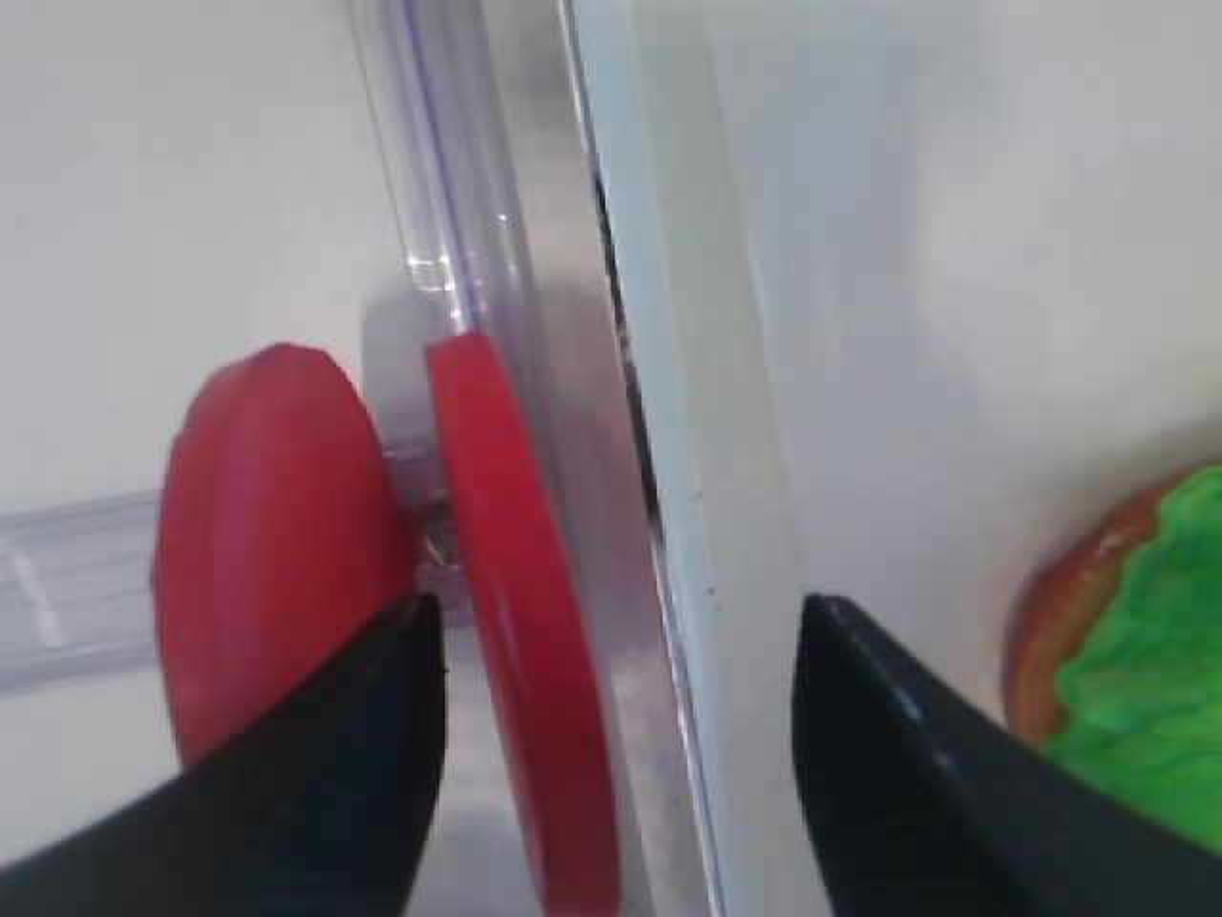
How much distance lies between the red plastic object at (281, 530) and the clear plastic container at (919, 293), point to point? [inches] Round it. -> 5
